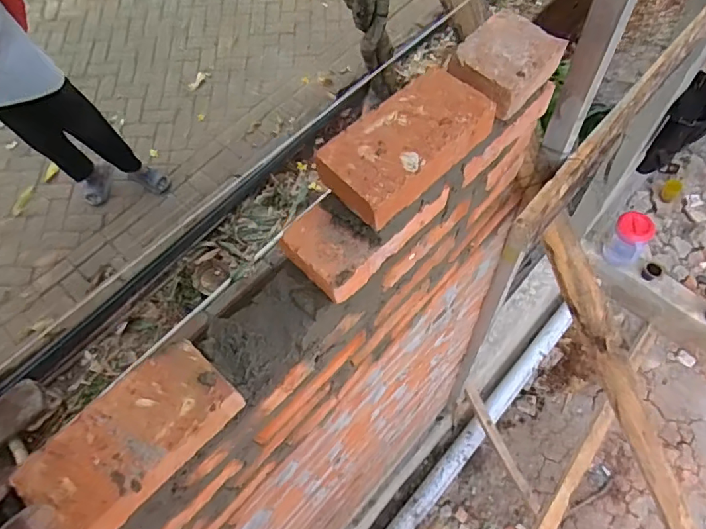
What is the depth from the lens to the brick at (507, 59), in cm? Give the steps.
Edge pixels: (567, 41), (496, 116)
Physical size across the line of sight ≈ 10.5 cm
Size in pixels = √((567 − 496)² + (116 − 41)²) = 103 px
Focal length ≈ 520 px
Distance = focal length × physical size ÷ size in pixels = 520 × 10.5 ÷ 103 = 53.0 cm
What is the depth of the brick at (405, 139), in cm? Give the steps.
Edge pixels: (339, 200), (471, 86)
Physical size across the line of sight ≈ 15.8 cm
Size in pixels = √((471 − 339)² + (200 − 86)²) = 174 px
Distance = focal length × physical size ÷ size in pixels = 520 × 15.8 ÷ 174 = 47.2 cm
